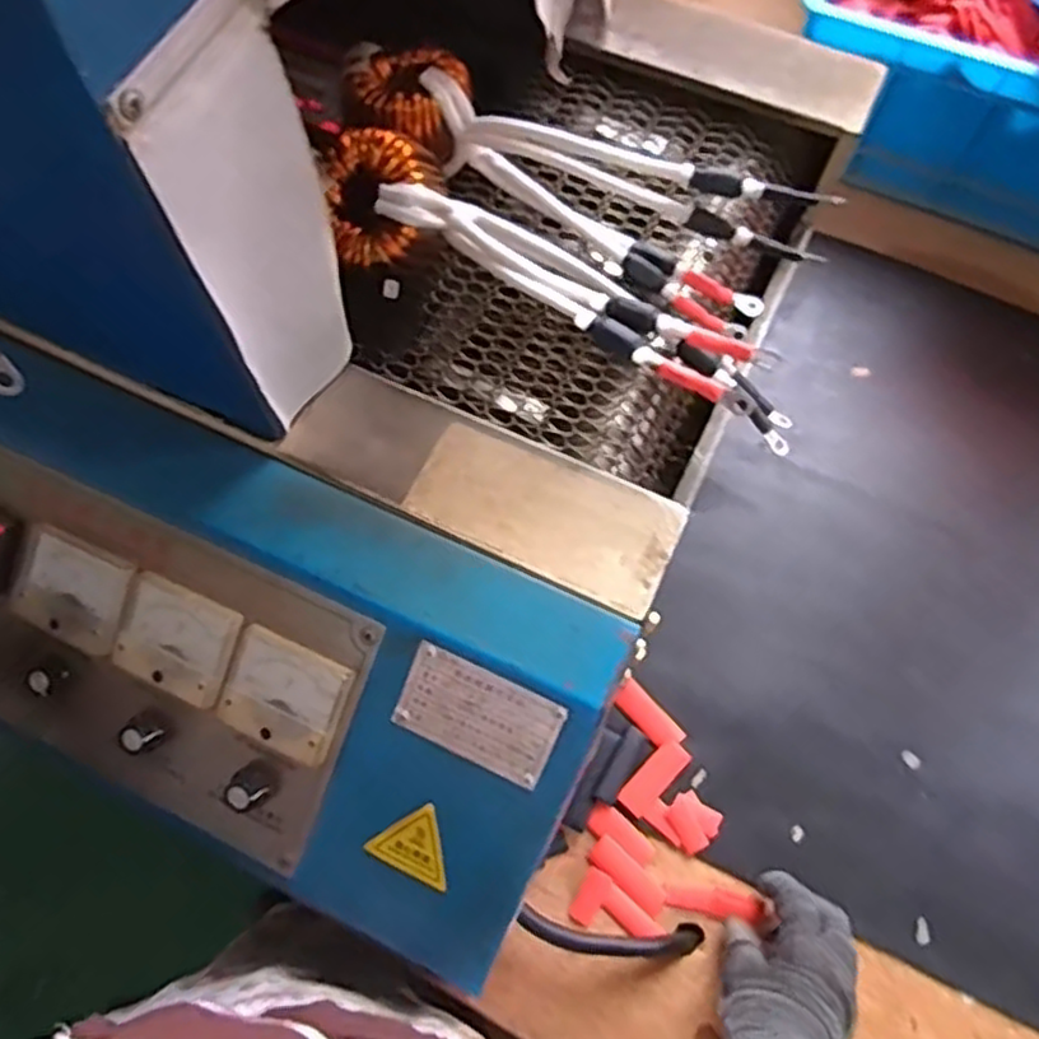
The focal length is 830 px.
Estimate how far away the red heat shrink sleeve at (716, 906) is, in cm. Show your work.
Edges: (665, 892), (767, 913)
Real size ≈ 7.4 cm
Size in the image = √((767 - 665)² + (913 - 892)²) = 104 px
Depth = focal length · real size / size in the image = 830 · 7.4 / 104 = 59.1 cm
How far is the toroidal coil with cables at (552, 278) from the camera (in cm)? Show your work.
Edges: (330, 219), (788, 420)
Real size ≈ 28.3 cm
Size in the image = √((788 - 330)² + (420 - 219)²) = 500 px
Depth = focal length · real size / size in the image = 830 · 28.3 / 500 = 47.0 cm
